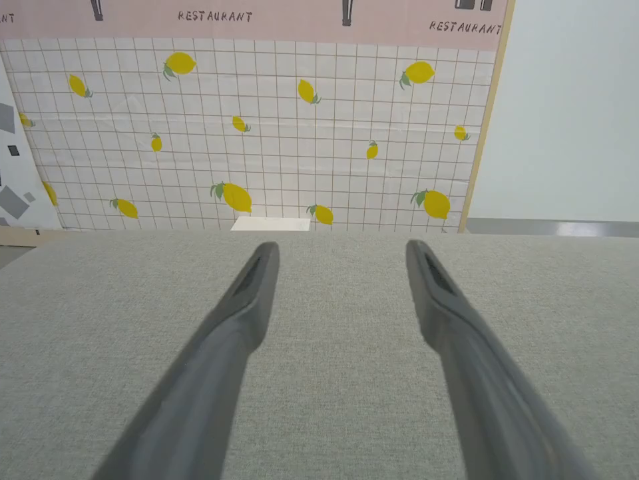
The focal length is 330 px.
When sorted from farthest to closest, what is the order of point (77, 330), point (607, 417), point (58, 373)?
point (77, 330), point (58, 373), point (607, 417)

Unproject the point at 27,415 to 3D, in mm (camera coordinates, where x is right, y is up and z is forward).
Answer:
(-203, -122, 224)

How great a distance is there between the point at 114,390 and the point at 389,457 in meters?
0.198

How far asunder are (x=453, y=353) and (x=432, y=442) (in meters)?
0.174

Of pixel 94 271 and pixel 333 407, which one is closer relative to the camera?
pixel 333 407

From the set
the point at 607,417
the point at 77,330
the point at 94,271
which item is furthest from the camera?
the point at 94,271

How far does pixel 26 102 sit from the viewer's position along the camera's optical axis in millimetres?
842

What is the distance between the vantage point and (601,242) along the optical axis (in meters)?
0.457

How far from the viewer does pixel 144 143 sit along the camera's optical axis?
2.929 feet

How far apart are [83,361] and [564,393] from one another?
0.371m

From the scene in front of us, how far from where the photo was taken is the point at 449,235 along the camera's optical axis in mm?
456

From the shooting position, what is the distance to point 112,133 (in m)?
0.882

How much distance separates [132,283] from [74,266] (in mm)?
102

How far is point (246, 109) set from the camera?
83.8 cm

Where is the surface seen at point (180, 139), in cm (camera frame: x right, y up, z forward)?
(-37.7, 27.6, 88.3)

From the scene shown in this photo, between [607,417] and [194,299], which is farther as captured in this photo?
[194,299]

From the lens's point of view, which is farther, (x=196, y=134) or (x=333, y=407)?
(x=196, y=134)

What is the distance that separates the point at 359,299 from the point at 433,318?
9.65 inches

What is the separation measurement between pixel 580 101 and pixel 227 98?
1039 mm

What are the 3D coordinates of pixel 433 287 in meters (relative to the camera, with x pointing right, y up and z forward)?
(0.030, -0.012, 0.084)

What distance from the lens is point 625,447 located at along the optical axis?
197mm

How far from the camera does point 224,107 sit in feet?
2.744

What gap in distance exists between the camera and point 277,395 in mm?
235
